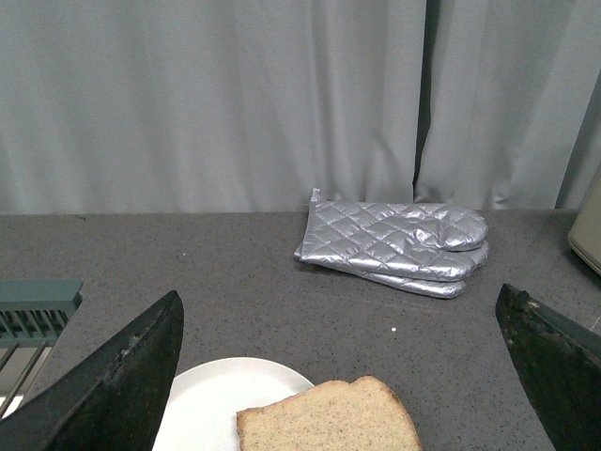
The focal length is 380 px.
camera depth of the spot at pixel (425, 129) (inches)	22.3
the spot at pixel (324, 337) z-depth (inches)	16.2
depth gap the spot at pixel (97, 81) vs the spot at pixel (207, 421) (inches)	6.7
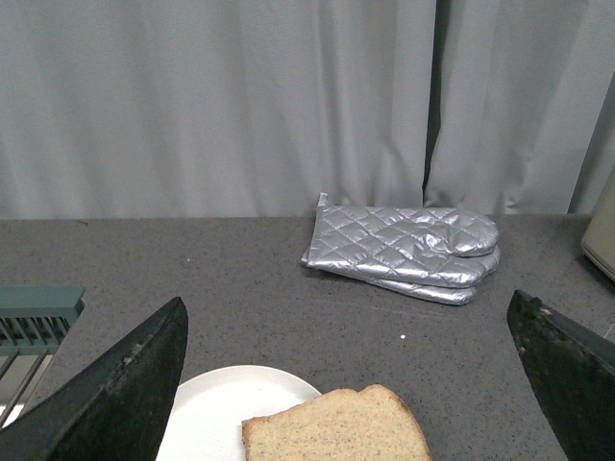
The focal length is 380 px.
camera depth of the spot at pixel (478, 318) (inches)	17.7
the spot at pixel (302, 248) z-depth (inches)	21.8
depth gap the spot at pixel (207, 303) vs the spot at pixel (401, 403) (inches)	6.0
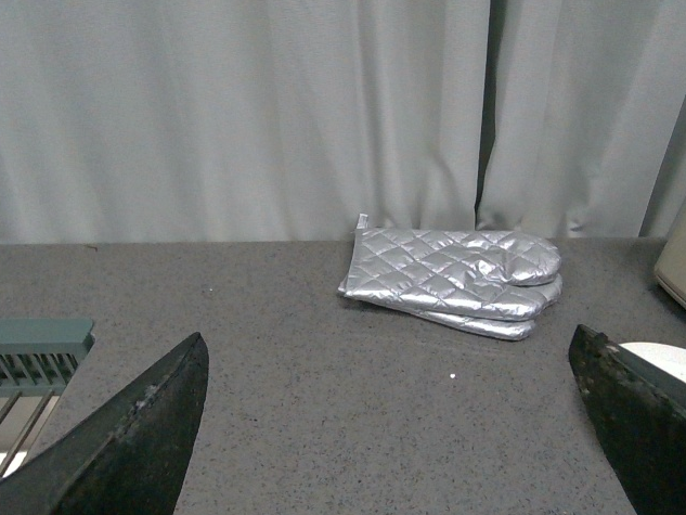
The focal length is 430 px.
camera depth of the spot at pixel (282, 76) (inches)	19.7
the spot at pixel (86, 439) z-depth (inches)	2.6
